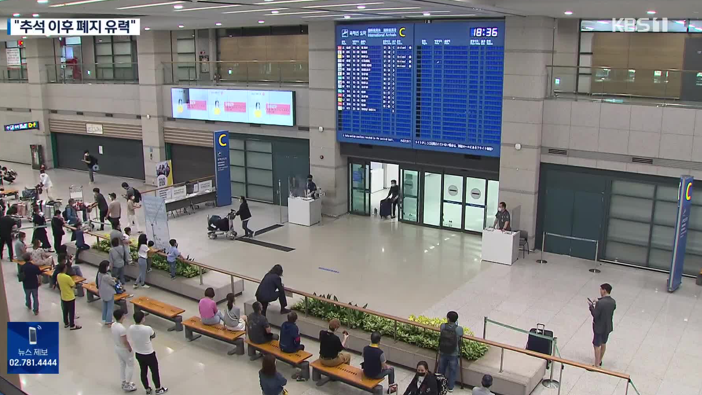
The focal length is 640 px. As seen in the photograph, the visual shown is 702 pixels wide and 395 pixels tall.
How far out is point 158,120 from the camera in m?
23.6

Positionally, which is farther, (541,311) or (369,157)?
(369,157)

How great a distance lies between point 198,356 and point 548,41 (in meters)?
10.8

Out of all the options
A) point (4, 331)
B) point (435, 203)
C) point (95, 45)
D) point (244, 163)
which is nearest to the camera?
point (4, 331)

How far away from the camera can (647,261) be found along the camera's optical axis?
15200 millimetres

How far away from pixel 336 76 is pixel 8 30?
913 cm

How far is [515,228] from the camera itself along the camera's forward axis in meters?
16.3

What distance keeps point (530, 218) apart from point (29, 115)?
896 inches

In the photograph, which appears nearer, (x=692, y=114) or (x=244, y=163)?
(x=692, y=114)

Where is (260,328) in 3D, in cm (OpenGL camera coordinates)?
(-140, -203, -997)

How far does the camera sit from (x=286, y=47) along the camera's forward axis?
75.8ft

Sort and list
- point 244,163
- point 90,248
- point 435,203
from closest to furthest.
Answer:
point 90,248 < point 435,203 < point 244,163

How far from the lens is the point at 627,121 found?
1475 cm

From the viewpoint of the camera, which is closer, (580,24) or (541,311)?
(541,311)

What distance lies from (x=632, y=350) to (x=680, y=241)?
376 cm

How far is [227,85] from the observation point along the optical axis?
2178 centimetres

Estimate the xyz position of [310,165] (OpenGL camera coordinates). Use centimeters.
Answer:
(-125, 100, -2012)

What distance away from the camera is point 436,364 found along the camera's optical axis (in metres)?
9.35

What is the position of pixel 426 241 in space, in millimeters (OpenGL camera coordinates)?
(2038, -1179, -17395)

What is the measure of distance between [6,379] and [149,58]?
20.4 meters

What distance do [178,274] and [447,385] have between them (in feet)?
22.3

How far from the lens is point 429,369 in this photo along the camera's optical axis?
377 inches

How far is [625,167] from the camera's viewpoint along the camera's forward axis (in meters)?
15.0
